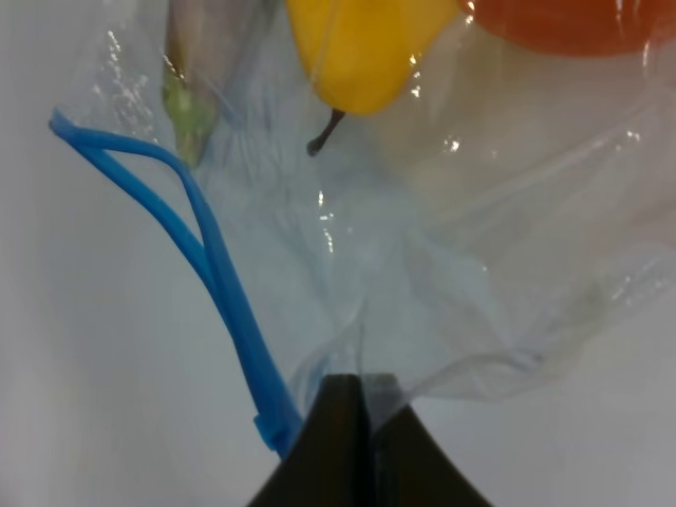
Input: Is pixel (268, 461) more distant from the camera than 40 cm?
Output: no
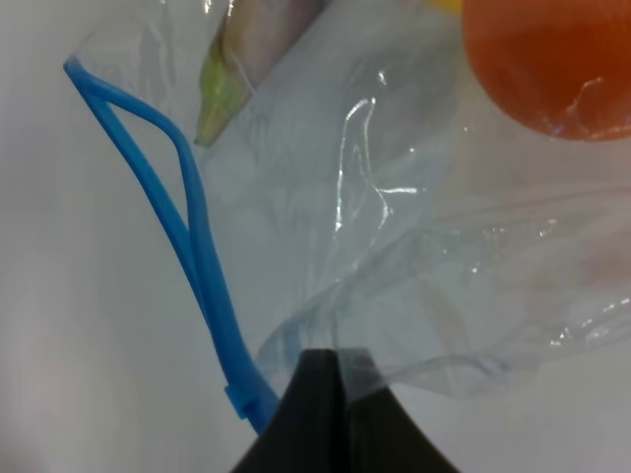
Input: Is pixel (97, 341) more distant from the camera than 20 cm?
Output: yes
